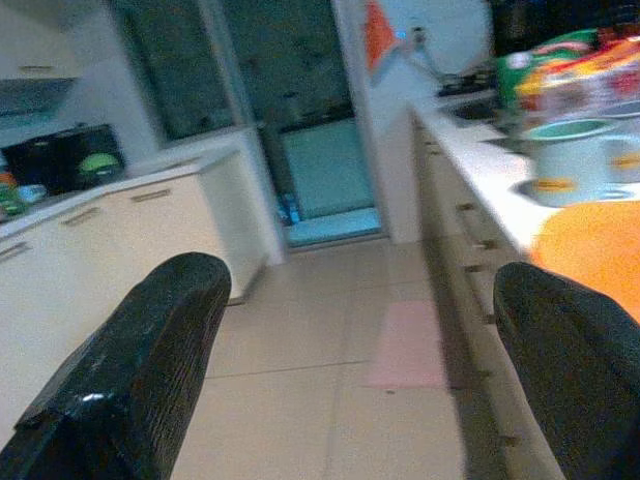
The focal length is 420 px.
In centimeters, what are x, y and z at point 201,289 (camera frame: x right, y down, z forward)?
(-2.3, 1.0, 8.3)

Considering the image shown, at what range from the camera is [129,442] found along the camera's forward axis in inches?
2.37

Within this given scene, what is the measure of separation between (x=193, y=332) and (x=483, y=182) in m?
0.59

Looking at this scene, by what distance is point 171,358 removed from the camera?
70 mm

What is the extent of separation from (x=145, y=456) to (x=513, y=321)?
7.6 centimetres

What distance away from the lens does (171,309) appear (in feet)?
0.23

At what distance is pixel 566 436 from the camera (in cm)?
7.3

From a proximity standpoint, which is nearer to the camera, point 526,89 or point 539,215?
point 539,215

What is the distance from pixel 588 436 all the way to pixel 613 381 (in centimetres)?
1.3

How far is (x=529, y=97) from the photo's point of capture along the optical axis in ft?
1.92

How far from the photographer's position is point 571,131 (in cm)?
46.5

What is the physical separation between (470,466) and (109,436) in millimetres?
1120

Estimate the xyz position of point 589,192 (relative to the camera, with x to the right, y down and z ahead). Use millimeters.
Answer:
(281, -49, 431)

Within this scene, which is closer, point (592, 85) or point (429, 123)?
point (592, 85)

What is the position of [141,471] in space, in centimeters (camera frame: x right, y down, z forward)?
(-2.7, 3.5, 6.4)

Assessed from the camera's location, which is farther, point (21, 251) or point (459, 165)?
point (21, 251)

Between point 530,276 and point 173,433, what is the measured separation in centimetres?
7.6

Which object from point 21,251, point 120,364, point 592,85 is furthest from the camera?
point 21,251

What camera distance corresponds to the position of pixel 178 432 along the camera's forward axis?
0.07 metres

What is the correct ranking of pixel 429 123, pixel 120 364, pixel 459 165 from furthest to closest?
pixel 429 123, pixel 459 165, pixel 120 364

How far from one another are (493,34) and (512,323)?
96.3cm

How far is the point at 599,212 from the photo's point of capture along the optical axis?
382 mm

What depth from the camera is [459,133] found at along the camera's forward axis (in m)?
0.94
